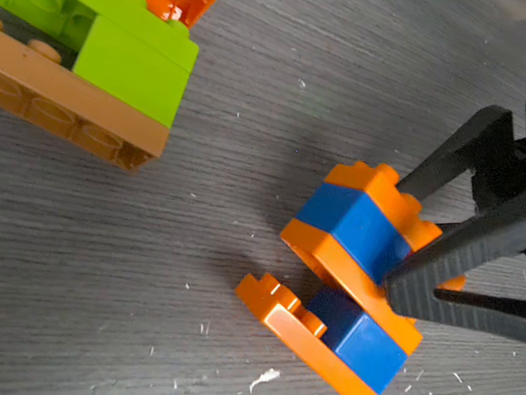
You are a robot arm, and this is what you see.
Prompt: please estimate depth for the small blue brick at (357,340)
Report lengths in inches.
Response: 6.3

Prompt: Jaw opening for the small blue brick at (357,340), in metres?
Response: 0.018

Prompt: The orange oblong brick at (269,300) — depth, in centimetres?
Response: 15.3

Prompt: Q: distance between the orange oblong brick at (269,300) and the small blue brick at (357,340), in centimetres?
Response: 3.8

